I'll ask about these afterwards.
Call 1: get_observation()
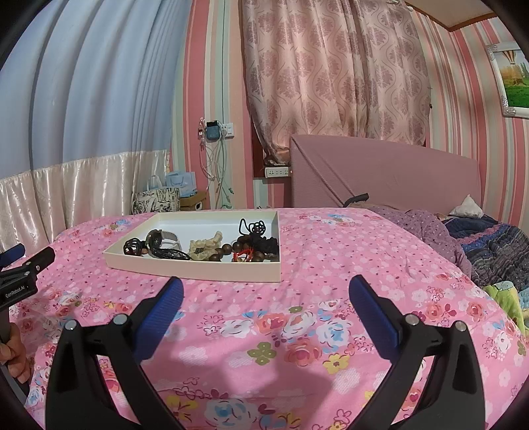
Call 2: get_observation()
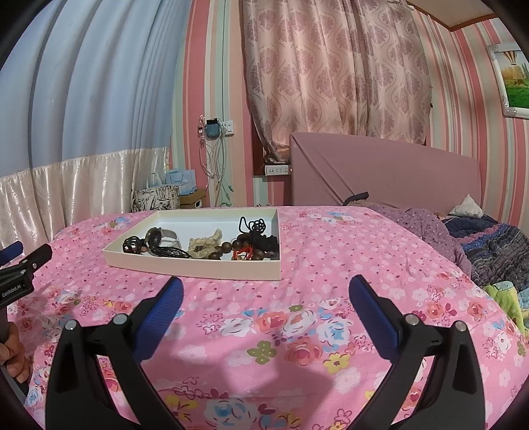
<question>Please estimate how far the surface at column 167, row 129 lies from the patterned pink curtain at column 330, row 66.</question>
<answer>A string stretched from the surface at column 167, row 129 to the patterned pink curtain at column 330, row 66 would measure 112.1 centimetres.</answer>
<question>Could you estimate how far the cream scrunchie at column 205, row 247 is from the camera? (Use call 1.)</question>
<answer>The estimated depth of the cream scrunchie at column 205, row 247 from the camera is 33.8 centimetres.</answer>
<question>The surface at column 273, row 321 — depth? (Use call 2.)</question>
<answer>The camera is separated from the surface at column 273, row 321 by 20.5 centimetres.</answer>
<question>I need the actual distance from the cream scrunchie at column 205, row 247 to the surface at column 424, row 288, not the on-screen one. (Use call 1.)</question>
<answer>The distance from the cream scrunchie at column 205, row 247 to the surface at column 424, row 288 is 35.7 centimetres.</answer>
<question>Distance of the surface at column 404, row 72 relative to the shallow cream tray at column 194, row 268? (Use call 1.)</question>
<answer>Between the shallow cream tray at column 194, row 268 and the surface at column 404, row 72, the distance is 176.5 centimetres.</answer>
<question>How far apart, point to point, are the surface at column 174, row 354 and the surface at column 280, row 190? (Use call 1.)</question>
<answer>A string stretched from the surface at column 174, row 354 to the surface at column 280, row 190 would measure 119.2 centimetres.</answer>
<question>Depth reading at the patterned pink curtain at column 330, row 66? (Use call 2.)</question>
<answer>Measured from the camera, the patterned pink curtain at column 330, row 66 is 97.2 centimetres away.</answer>
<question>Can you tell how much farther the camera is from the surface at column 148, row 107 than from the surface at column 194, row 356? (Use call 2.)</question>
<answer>Behind the surface at column 194, row 356, at a greater camera distance, sits the surface at column 148, row 107, by 66.4 centimetres.</answer>
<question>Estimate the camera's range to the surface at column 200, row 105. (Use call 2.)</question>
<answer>The surface at column 200, row 105 is at a depth of 111.5 centimetres.</answer>
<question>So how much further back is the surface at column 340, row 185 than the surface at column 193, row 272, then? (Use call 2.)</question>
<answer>The difference in camera distance, the surface at column 340, row 185 minus the surface at column 193, row 272, is 86.0 centimetres.</answer>
